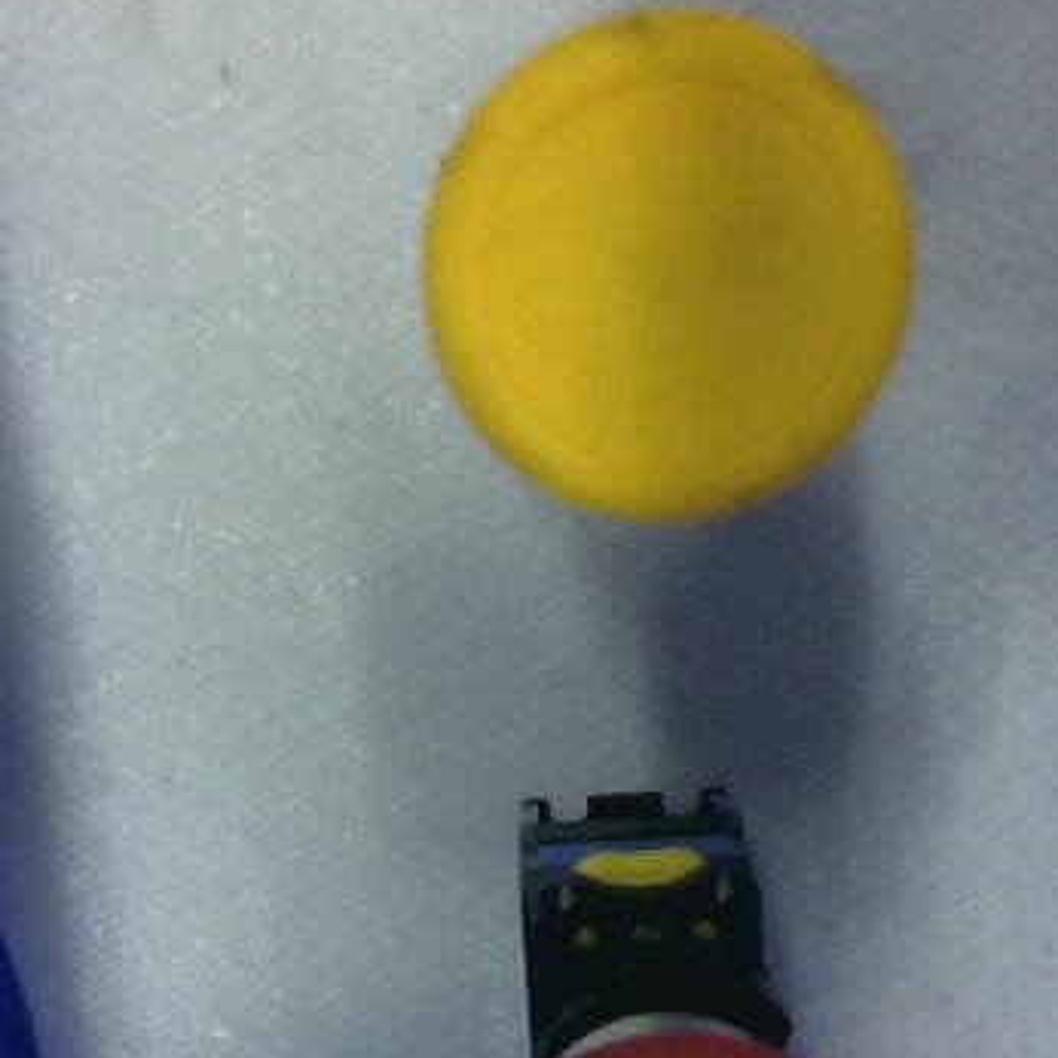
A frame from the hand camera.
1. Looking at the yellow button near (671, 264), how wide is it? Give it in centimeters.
about 3.9cm
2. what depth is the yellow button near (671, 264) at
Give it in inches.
about 4.4in
